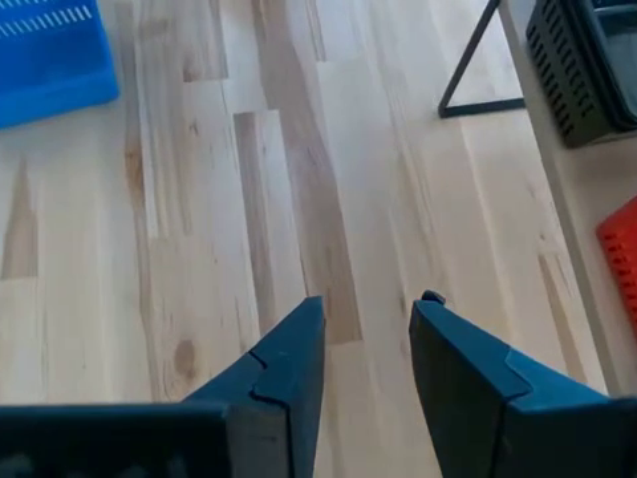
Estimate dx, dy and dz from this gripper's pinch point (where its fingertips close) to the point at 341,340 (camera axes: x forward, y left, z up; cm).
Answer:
(26.8, -0.7, -7.0)

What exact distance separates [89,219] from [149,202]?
54 millimetres

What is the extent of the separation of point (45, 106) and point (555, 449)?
18.09 inches

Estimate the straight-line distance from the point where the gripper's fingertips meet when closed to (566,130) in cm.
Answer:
22.5

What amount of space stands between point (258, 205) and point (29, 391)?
24.2 cm

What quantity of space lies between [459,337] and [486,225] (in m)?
0.358

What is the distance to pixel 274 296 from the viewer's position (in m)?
0.382

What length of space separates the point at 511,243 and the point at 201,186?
299 millimetres

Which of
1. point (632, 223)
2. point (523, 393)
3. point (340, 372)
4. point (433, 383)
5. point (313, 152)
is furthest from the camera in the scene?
point (313, 152)

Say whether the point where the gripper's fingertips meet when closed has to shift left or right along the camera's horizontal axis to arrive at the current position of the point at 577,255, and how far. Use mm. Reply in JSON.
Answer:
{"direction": "right", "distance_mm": 144}

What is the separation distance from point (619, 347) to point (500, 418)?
23.4 centimetres

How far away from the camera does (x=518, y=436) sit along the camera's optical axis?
0.057 metres

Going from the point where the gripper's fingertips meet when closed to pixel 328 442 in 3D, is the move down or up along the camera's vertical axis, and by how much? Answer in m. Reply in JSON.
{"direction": "down", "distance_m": 0.152}

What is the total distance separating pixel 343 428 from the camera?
1.186 feet

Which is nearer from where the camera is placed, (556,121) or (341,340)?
(556,121)

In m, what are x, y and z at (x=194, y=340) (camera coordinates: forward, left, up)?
(0.369, 0.106, -0.087)

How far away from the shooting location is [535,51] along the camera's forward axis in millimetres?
271

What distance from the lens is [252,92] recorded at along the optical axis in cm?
42.6

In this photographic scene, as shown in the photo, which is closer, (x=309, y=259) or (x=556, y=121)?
(x=556, y=121)

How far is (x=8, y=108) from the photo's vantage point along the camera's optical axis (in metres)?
0.373

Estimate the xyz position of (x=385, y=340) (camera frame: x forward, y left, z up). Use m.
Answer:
(0.380, -0.060, -0.090)

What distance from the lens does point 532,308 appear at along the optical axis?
0.395m

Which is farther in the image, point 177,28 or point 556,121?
point 177,28

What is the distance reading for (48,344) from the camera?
36.1 centimetres

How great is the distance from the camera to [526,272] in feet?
1.319

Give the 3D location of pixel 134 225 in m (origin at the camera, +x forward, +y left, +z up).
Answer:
(0.389, 0.165, 0.012)

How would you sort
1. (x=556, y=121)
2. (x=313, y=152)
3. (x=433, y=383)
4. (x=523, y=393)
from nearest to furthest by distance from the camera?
(x=523, y=393), (x=433, y=383), (x=556, y=121), (x=313, y=152)
